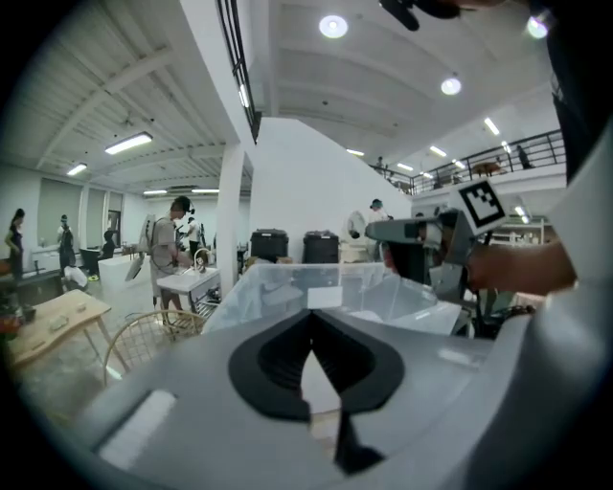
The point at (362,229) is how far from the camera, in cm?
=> I'd estimate 307.1 cm.
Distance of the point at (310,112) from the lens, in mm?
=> The depth is 4829 mm.
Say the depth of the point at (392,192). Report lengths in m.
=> I'd say 3.317 m.
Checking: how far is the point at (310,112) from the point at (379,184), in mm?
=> That's roughly 4504 mm.
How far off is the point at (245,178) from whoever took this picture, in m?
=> Its depth is about 3.704 m.
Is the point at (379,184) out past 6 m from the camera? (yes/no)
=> no
